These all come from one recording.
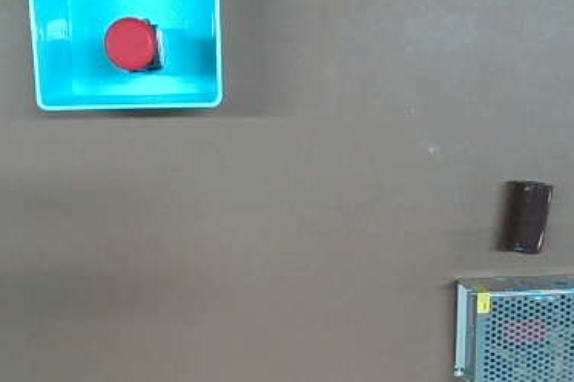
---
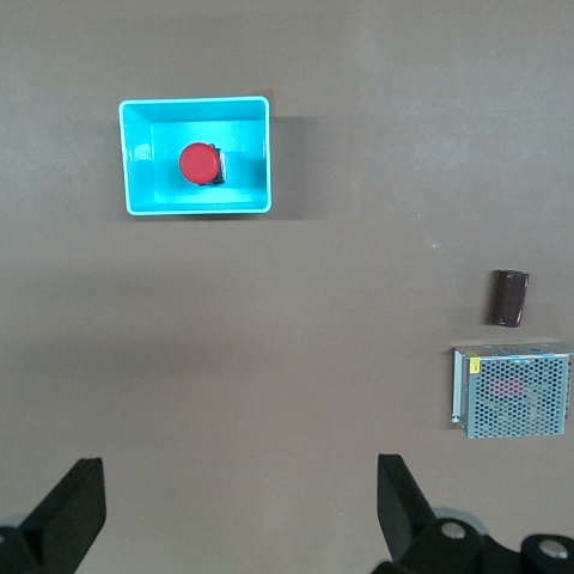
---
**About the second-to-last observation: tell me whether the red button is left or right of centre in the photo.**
left

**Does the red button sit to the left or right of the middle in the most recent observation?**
left

